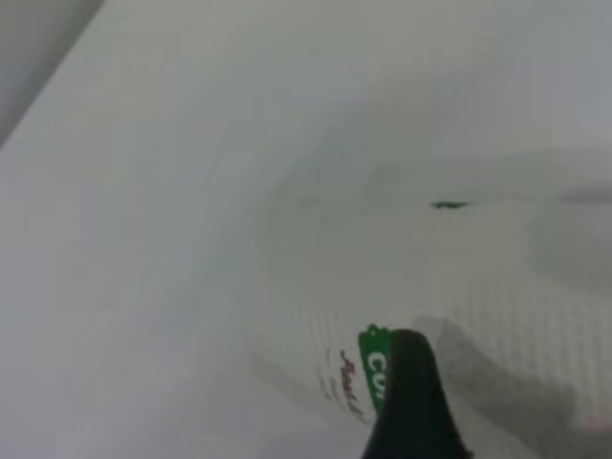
1. Quick one: the spot at pixel [300, 30] or the spot at pixel [421, 438], which is farther out from the camera?
The spot at pixel [300, 30].
2. Tell me the distance from the viewpoint to the spot at pixel [308, 39].
0.249 meters.
3. Let me know the depth of the spot at pixel [149, 213].
0.282 meters.
4. So how far away from us is the spot at pixel [227, 326] in this picture?
0.249 meters.
5. Let me know the depth of the spot at pixel [79, 296].
0.298 meters.
6. Report the depth value at the spot at pixel [367, 118].
0.232 meters.
7. What's the as-the-crow-flies distance from the spot at pixel [421, 438] to the spot at pixel [79, 296]?
0.249 meters.
